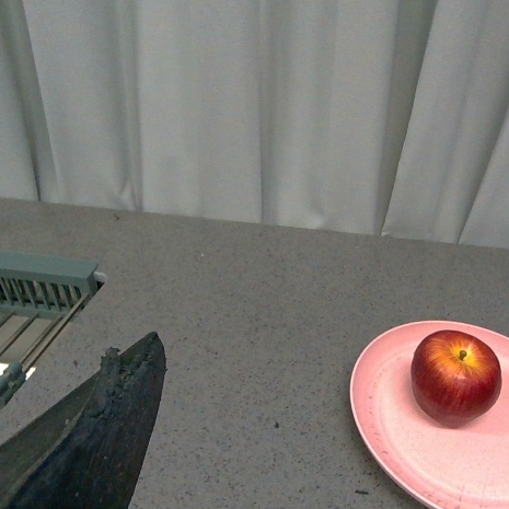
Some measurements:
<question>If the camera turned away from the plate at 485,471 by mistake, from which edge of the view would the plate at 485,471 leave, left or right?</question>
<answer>Right.</answer>
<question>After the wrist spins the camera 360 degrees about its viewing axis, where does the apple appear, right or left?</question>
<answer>Right.</answer>
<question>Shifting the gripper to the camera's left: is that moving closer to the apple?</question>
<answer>No.</answer>
